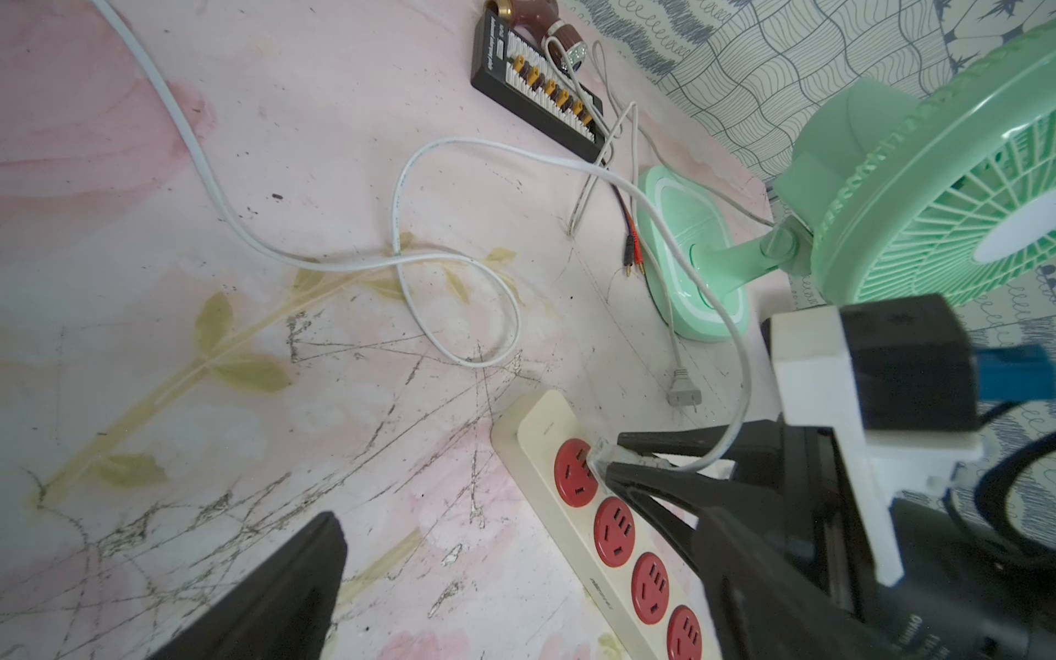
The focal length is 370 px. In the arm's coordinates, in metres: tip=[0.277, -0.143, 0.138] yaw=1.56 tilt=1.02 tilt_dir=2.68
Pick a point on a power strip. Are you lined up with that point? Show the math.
Power strip: at (540, 443)
Going straight down, the gripper lands at: (381, 513)
Gap right in the picture ≈ 0.078 m
Gap up in the picture ≈ 0.033 m
Picture right, in the arm's axes = (cos(yaw), sin(yaw)) = (cos(1.56), sin(1.56)) = (0.011, 1.000)
Picture up, in the arm's axes = (-sin(yaw), cos(yaw)) = (-1.000, 0.011)
Move = gap right * picture right + gap up * picture up = 0.078 * (0.011, 1.000) + 0.033 * (-1.000, 0.011) = (-0.032, 0.078) m
Goal = tip + move = (0.277, -0.143) + (-0.032, 0.078) = (0.245, -0.065) m
Distance to move = sqrt((-0.032)^2 + 0.078^2) = 0.084 m
Lined up (within 0.02 m)? 0.084 >= 0.02, so no
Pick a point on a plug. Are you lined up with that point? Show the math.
Plug: at (683, 392)
Going straight down, the gripper lands at: (381, 513)
Gap right in the picture ≈ 0.261 m
Gap up in the picture ≈ 0.088 m
Picture right, in the arm's axes = (cos(yaw), sin(yaw)) = (cos(1.56), sin(1.56)) = (0.011, 1.000)
Picture up, in the arm's axes = (-sin(yaw), cos(yaw)) = (-1.000, 0.011)
Move = gap right * picture right + gap up * picture up = 0.261 * (0.011, 1.000) + 0.088 * (-1.000, 0.011) = (-0.085, 0.262) m
Goal = tip + move = (0.277, -0.143) + (-0.085, 0.262) = (0.192, 0.119) m
Distance to move = sqrt((-0.085)^2 + 0.262^2) = 0.275 m
Lined up (within 0.02 m)? 0.275 >= 0.02, so no
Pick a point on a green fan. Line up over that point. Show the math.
Green fan: at (918, 186)
Going straight down, the gripper lands at: (381, 513)
Gap right in the picture ≈ 0.236 m
Gap up in the picture ≈ 0.166 m
Picture right, in the arm's axes = (cos(yaw), sin(yaw)) = (cos(1.56), sin(1.56)) = (0.011, 1.000)
Picture up, in the arm's axes = (-sin(yaw), cos(yaw)) = (-1.000, 0.011)
Move = gap right * picture right + gap up * picture up = 0.236 * (0.011, 1.000) + 0.166 * (-1.000, 0.011) = (-0.163, 0.238) m
Goal = tip + move = (0.277, -0.143) + (-0.163, 0.238) = (0.114, 0.095) m
Distance to move = sqrt((-0.163)^2 + 0.238^2) = 0.288 m
Lined up before the move (within 0.02 m)? 0.288 >= 0.02, so no
